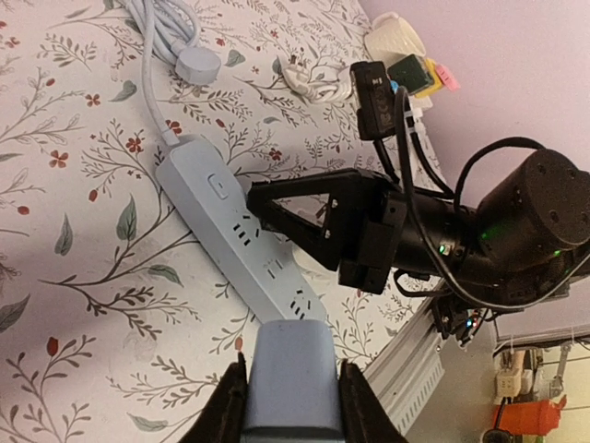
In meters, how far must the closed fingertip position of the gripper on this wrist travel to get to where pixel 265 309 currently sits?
0.13

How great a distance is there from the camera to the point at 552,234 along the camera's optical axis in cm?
11.6

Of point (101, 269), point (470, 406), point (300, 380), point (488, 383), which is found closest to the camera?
point (300, 380)

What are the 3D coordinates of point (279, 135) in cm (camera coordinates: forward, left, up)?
(31.0, 1.3, 8.3)

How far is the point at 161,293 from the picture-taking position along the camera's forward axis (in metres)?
0.20

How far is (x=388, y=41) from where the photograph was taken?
49.2 cm

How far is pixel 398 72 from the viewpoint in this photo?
18.29 inches

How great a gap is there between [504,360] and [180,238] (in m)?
0.83

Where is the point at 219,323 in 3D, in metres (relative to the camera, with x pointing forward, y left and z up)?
(0.216, 0.053, -0.077)

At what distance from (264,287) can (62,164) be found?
16.5cm

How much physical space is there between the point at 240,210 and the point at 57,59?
191 mm

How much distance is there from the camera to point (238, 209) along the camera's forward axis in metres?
0.22

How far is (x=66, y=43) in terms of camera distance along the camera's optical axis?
18.1 cm

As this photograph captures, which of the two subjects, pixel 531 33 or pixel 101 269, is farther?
pixel 531 33

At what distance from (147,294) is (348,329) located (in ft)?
0.65

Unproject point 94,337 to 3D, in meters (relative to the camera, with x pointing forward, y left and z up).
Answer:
(0.157, 0.121, -0.073)

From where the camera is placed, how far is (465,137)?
597mm

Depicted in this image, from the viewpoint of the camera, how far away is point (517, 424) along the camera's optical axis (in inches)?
18.68

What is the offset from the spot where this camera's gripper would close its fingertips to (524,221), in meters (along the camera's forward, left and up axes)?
(0.036, -0.117, 0.050)

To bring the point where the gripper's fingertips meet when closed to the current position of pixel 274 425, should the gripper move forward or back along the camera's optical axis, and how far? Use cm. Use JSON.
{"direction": "back", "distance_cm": 3.0}

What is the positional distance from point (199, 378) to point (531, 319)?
749mm

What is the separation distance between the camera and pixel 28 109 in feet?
0.51

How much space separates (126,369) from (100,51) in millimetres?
241

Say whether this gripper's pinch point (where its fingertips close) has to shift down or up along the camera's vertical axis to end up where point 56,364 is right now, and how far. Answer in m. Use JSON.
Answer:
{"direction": "down", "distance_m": 0.035}

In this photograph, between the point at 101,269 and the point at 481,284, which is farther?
the point at 481,284

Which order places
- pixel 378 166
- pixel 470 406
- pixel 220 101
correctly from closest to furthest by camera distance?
pixel 220 101, pixel 378 166, pixel 470 406

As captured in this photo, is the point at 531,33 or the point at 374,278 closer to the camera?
the point at 374,278
